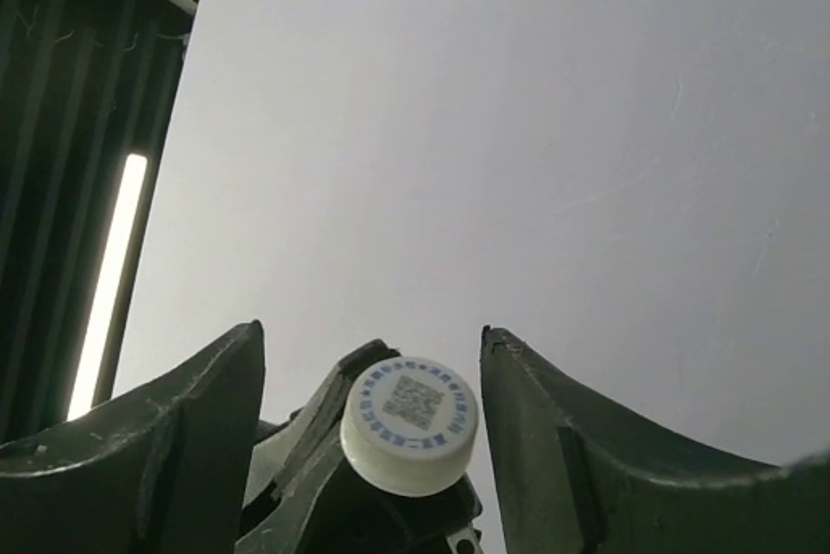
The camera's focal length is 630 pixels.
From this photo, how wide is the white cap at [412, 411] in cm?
3cm
